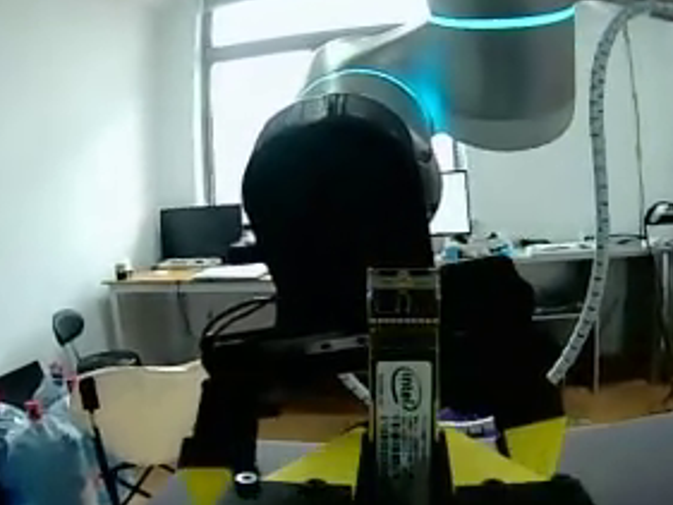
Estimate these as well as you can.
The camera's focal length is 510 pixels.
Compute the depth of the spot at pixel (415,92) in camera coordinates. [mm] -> Looks like 313 millimetres.
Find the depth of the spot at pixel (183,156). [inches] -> Close to 127.2 inches.
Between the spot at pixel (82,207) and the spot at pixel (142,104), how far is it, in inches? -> About 34.7 inches, straight-line.
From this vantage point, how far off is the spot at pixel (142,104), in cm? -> Its depth is about 301.4 centimetres.
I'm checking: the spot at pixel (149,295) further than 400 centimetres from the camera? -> No
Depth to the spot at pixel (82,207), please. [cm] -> Looks like 250.2 centimetres.
